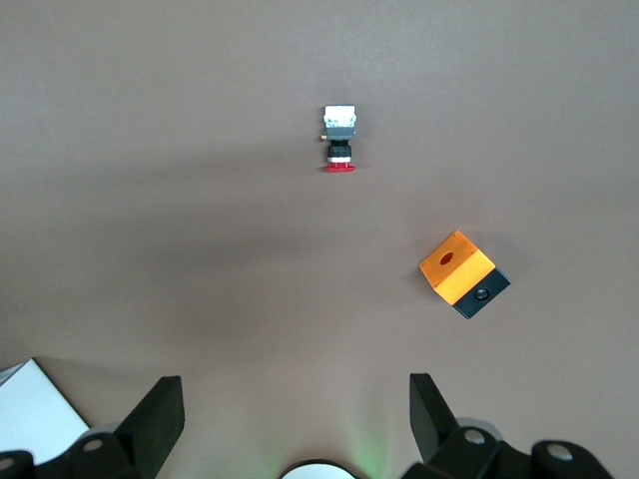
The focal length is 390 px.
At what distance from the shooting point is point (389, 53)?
0.444 m

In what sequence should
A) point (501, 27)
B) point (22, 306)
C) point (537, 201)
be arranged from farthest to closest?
point (22, 306)
point (537, 201)
point (501, 27)

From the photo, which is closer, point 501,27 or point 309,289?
point 501,27

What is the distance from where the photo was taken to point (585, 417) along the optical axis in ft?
2.069

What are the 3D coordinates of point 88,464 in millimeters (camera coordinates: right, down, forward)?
(-59, 56, 96)

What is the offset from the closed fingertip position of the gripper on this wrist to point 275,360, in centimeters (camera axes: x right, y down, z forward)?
(-6.0, 12.2, 42.2)

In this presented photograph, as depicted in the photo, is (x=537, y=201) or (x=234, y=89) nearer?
(x=234, y=89)

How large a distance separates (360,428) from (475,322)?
0.258m

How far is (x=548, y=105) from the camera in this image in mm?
464

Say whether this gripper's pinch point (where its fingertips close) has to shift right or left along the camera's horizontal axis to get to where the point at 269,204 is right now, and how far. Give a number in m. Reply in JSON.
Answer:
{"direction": "left", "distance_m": 0.058}

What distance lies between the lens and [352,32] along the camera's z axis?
0.436 m

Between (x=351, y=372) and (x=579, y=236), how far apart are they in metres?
0.378

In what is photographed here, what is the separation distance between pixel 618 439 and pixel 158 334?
77.1 cm

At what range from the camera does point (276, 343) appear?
575 millimetres

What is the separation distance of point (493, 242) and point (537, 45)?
0.800 ft

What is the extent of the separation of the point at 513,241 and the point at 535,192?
71mm

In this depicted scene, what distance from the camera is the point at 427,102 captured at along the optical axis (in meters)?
0.462

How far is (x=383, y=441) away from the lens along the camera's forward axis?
2.116 ft

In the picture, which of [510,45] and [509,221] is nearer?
[510,45]

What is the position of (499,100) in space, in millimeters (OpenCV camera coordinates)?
(214, -170, 462)

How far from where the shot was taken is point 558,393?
0.614 metres

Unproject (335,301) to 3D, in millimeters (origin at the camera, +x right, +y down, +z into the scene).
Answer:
(20, 87, 553)

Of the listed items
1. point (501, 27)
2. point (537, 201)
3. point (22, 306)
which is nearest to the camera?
point (501, 27)

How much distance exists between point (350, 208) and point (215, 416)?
0.406 metres

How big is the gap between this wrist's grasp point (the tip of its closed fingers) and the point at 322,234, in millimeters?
361

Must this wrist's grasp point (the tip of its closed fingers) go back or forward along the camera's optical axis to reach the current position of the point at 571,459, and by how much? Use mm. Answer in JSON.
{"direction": "back", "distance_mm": 72}

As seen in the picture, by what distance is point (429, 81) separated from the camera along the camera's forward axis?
45.4 centimetres
